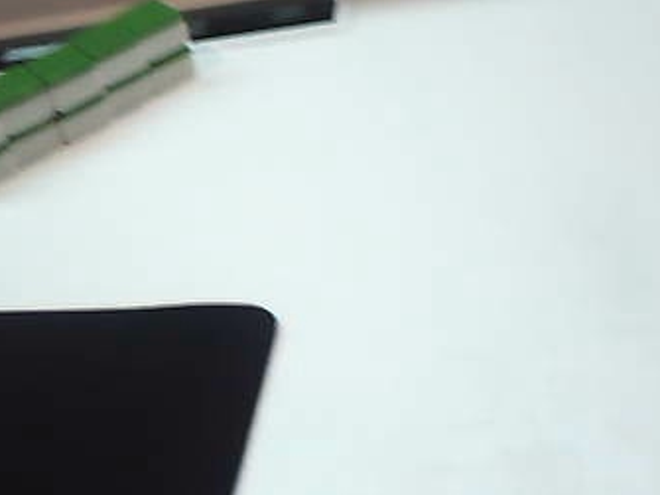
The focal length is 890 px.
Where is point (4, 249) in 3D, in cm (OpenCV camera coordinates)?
(-17.5, 0.1, 47.1)

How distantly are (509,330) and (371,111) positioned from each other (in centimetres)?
18.7

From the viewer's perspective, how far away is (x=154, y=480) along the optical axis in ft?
1.096

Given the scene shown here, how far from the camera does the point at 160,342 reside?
390 mm

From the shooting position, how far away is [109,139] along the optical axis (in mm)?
541

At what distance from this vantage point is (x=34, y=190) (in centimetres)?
51.2

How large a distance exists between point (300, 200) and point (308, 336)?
0.097 metres

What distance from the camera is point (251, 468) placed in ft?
1.100

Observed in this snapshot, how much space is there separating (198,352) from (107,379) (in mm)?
40

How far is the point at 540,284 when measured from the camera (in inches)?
15.12

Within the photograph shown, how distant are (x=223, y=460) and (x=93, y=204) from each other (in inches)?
8.14

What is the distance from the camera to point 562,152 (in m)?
0.451

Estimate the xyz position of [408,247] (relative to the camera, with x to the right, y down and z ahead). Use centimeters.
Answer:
(3.6, 0.0, 41.7)

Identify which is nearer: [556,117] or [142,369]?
[142,369]

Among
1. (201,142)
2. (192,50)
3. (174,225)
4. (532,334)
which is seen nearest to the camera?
(532,334)

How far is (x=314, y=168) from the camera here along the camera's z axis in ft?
1.569

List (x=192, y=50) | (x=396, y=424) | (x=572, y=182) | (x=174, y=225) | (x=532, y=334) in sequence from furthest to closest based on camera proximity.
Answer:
(x=192, y=50) > (x=174, y=225) > (x=572, y=182) > (x=532, y=334) > (x=396, y=424)

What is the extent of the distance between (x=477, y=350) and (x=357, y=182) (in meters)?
0.131

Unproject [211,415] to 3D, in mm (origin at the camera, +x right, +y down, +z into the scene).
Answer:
(-47, 66, 354)

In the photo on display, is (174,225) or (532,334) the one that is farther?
(174,225)

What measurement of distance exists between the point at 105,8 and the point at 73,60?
0.609ft

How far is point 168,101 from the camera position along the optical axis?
0.566m

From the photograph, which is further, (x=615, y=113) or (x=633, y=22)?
(x=633, y=22)
